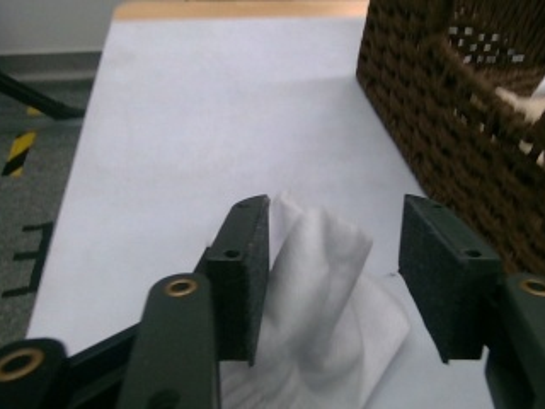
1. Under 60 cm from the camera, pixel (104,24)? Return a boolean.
false
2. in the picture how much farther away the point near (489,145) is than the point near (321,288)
About 5 cm.
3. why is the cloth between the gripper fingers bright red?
it isn't red, it's white
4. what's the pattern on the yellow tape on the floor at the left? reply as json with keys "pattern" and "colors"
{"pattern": "diagonal stripes", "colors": ["yellow", "black"]}
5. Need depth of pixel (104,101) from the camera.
That's 27 cm.
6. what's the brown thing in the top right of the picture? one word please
basket
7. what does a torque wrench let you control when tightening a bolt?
how much torque is applied
